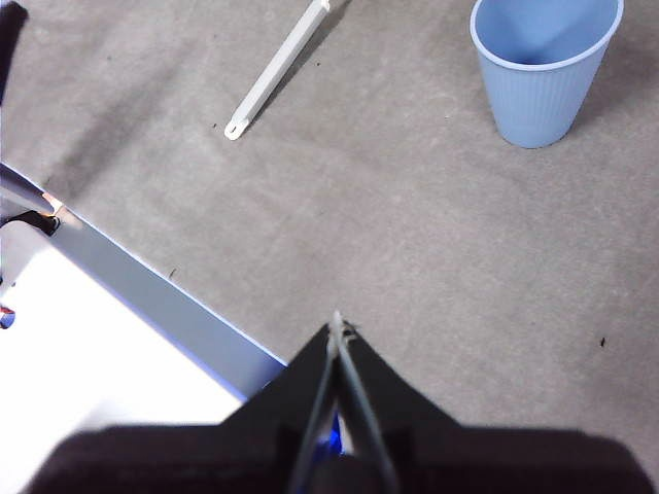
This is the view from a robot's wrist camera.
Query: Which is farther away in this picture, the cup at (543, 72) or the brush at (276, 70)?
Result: the brush
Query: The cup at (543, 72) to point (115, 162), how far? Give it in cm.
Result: approx. 42.6 centimetres
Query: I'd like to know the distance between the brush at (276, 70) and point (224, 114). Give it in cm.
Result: approx. 6.9 centimetres
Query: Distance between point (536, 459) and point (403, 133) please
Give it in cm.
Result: approx. 37.2 centimetres
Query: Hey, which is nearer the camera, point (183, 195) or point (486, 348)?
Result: point (486, 348)
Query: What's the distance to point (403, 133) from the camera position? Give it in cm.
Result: approx. 40.3 centimetres
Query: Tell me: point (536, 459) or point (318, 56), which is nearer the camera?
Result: point (536, 459)
